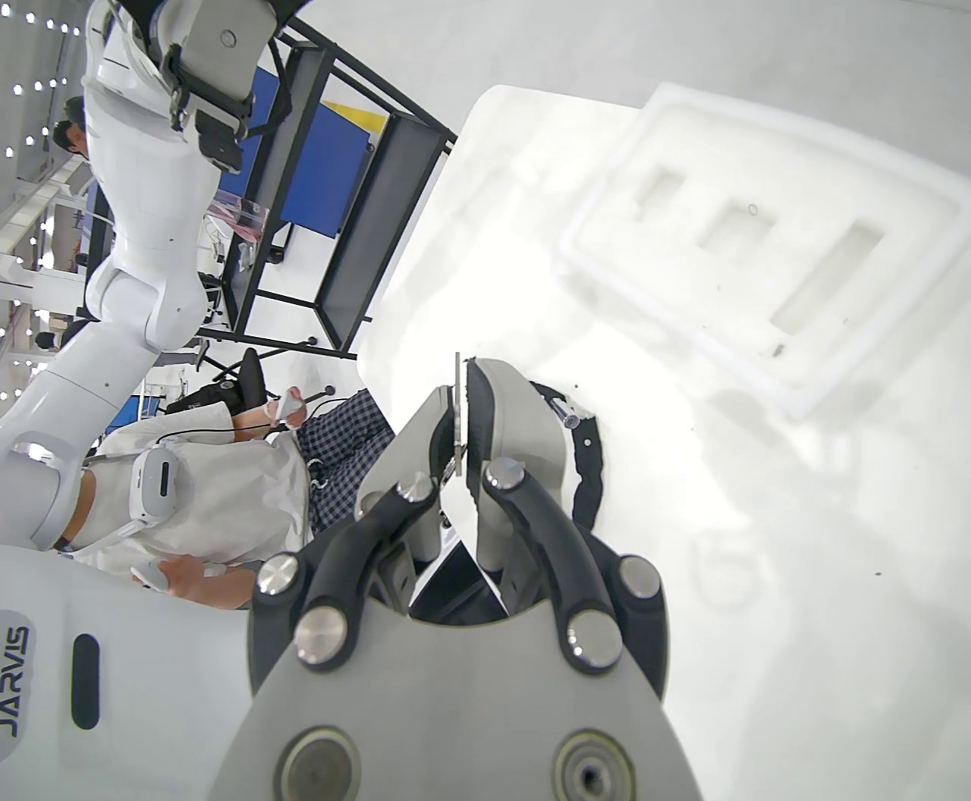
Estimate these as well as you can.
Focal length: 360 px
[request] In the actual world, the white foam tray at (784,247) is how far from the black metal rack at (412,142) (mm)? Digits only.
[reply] 1122
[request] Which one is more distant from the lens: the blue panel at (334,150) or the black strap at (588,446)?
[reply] blue panel
